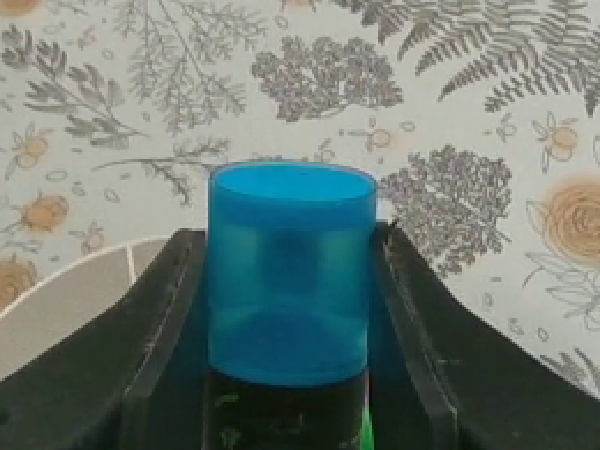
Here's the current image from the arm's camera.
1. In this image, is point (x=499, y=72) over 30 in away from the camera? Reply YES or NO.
NO
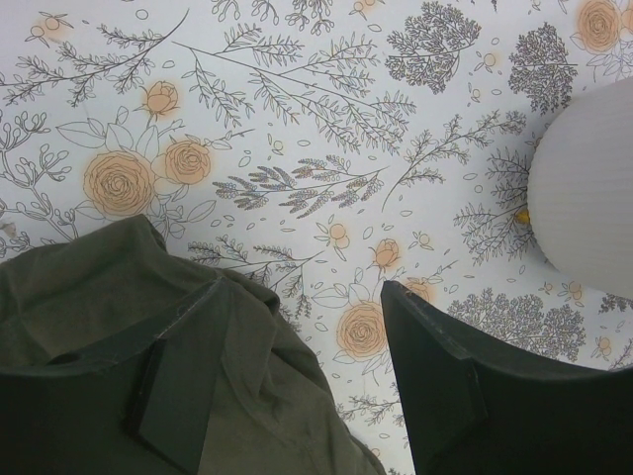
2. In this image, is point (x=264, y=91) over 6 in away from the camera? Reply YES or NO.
YES
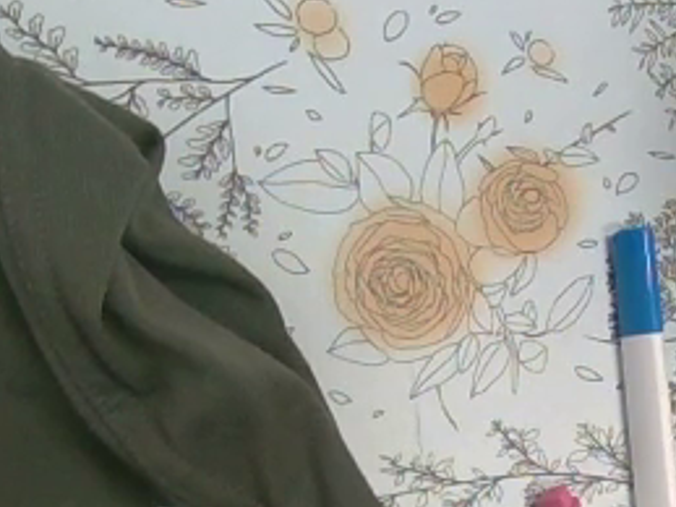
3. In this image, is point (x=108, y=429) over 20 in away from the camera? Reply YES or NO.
NO
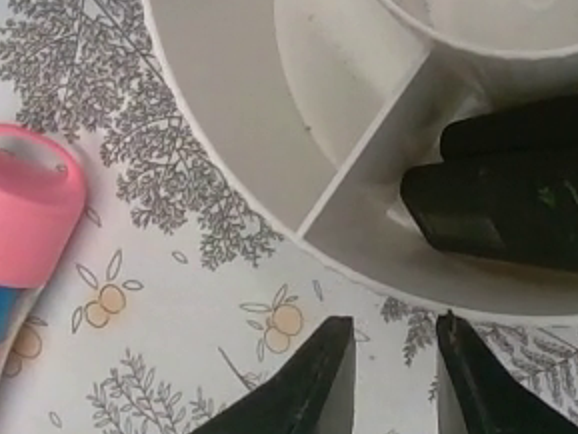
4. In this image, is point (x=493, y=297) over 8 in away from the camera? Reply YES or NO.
NO
